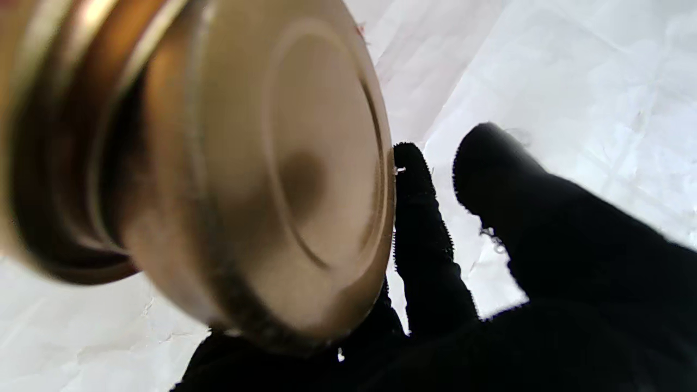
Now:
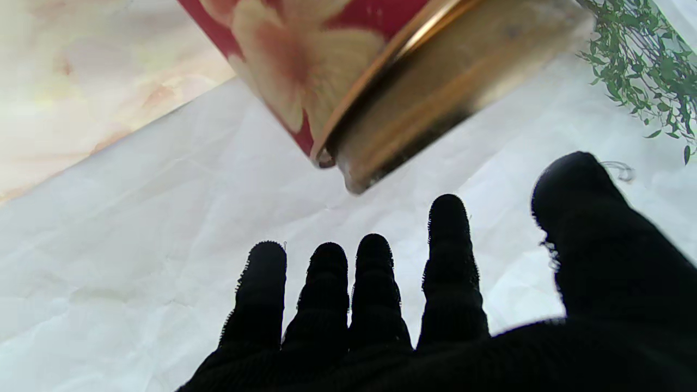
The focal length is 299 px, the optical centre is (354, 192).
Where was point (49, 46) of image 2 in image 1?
out of view
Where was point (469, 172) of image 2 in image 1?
[441, 89]
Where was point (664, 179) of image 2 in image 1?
[676, 19]
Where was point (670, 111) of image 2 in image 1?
out of view
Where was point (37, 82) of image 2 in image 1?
out of view
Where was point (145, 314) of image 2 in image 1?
[147, 352]
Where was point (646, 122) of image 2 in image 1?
out of view
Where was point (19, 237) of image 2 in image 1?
out of view
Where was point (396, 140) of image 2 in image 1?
moved
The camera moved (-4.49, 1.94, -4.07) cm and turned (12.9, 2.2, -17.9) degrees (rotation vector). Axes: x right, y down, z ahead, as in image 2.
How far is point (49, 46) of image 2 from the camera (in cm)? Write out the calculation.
Same point in image 1: out of view, so can't triangulate
Depth ~ 17.3 cm
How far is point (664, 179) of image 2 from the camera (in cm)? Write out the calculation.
Same point in image 1: (676, 19)
Lens distortion: too large to triangulate
Depth ~ 43.8 cm
